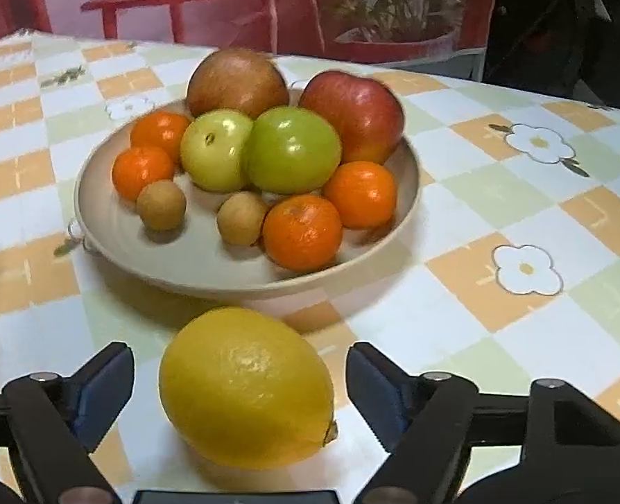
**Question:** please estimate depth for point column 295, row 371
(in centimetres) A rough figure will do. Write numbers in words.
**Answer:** Sixteen centimetres

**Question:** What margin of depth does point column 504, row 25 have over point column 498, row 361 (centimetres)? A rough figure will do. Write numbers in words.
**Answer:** One hundred centimetres

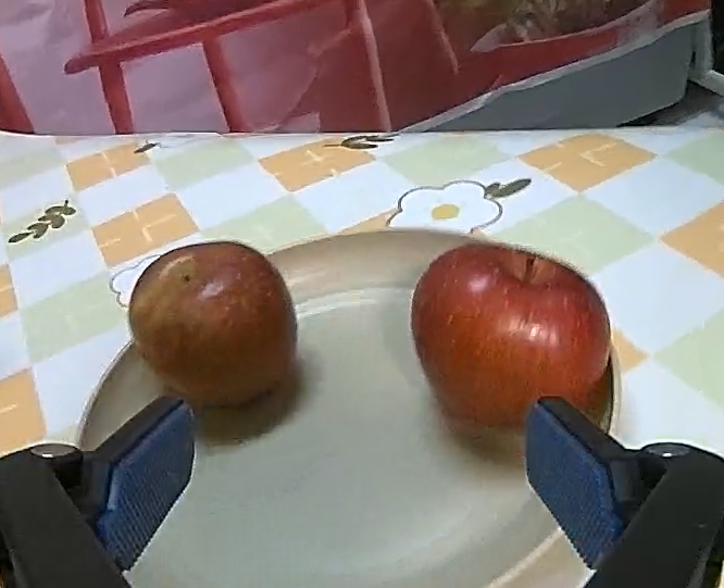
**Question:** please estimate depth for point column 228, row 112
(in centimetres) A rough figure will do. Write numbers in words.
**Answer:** Ninety-five centimetres

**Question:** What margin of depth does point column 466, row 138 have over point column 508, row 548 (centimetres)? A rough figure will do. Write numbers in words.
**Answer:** Twenty-two centimetres

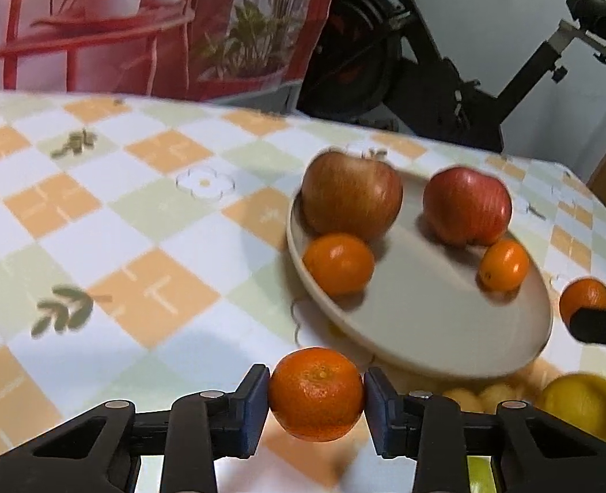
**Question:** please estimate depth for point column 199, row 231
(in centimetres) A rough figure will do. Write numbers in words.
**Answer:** Twenty-seven centimetres

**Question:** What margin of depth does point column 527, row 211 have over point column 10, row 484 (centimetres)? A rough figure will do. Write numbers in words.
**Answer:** Thirty-seven centimetres

